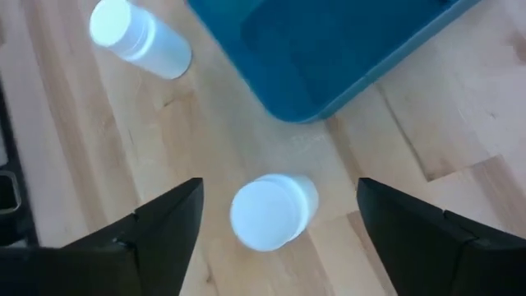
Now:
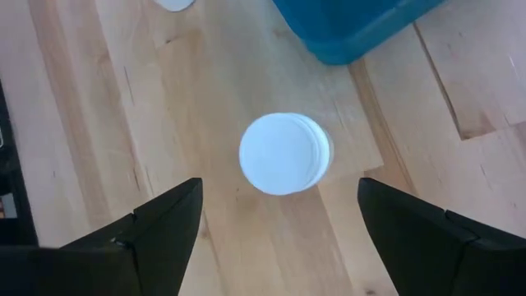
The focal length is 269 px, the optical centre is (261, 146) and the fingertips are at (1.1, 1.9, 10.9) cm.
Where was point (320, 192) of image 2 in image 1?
[310, 234]
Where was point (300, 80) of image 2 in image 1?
[282, 138]
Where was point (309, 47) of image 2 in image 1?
[282, 119]
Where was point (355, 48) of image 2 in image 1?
[328, 110]
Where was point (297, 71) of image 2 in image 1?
[278, 131]
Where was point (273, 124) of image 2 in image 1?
[258, 191]
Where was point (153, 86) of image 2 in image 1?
[155, 144]
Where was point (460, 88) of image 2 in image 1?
[421, 133]
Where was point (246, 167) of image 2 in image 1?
[238, 228]
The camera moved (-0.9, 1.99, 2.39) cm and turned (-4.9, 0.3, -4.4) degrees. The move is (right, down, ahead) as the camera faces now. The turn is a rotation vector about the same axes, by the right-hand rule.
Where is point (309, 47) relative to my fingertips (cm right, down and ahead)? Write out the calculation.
Same point in image 1: (282, 119)
Lens distortion: small
With the camera's turn undone = (282, 119) rotated by (4.9, -0.3, 4.4) degrees = (284, 97)
Shift in y = 97 - 47 = 50 px
Pixels from centre = 97 - 146 = -49 px
Depth = (focal length · move down - pixels from centre · move ahead) / shift = (269 · 1.99 - (-49) · 2.39) / 50 = (535.31 - (-117.11)) / 50 = 652.42 / 50 = 13.0 cm
Right of the camera = (x - centre x) · depth / focal length = (309 - 261) · 13.0 / 269 = 2.3 cm
Down from the camera = (y - centre y) · depth / focal length = (47 - 146) · 13.0 / 269 = -4.8 cm
From the fingertips = (right, down, depth) - fingertips = (2.3, -4.8, 13.0) - (1.1, 1.9, 10.9) = (1.2, -6.7, 2.1) cm
Between the fingers? no
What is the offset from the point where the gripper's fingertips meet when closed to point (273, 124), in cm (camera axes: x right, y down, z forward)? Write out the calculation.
Same point in image 1: (258, 191)
Lens distortion: small
With the camera's turn undone = (258, 191) rotated by (4.9, -0.3, 4.4) degrees = (254, 167)
Shift in y = 167 - 124 = 43 px
Pixels from centre = 167 - 146 = 21 px
Depth = (focal length · move down - pixels from centre · move ahead) / shift = (269 · 1.99 - 21 · 2.39) / 43 = (535.31 - 50.19) / 43 = 485.12 / 43 = 11.3 cm
Right of the camera = (x - centre x) · depth / focal length = (273 - 261) · 11.3 / 269 = 0.5 cm
Down from the camera = (y - centre y) · depth / focal length = (124 - 146) · 11.3 / 269 = -0.9 cm
From the fingertips = (right, down, depth) - fingertips = (0.5, -0.9, 11.3) - (1.1, 1.9, 10.9) = (-0.6, -2.8, 0.4) cm
Between the fingers? no
